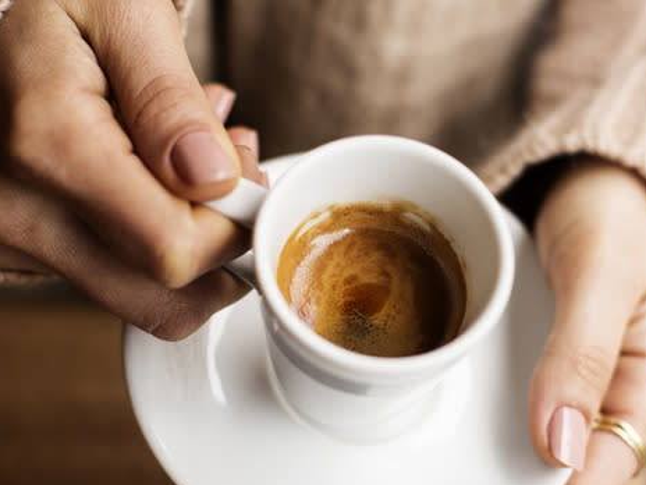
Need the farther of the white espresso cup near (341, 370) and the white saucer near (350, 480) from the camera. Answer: the white saucer
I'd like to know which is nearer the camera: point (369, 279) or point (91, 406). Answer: point (369, 279)
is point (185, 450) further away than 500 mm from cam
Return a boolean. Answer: false
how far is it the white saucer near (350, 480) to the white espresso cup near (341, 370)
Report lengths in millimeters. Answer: 50 mm
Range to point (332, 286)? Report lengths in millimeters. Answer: 271 mm
